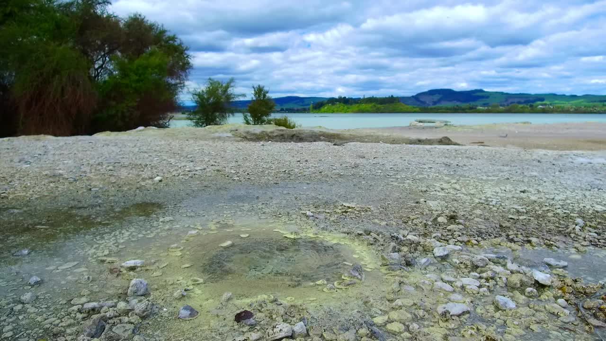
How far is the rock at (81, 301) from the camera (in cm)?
319.7
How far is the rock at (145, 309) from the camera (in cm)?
304.5
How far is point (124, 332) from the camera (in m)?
2.828
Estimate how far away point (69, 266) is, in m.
3.891
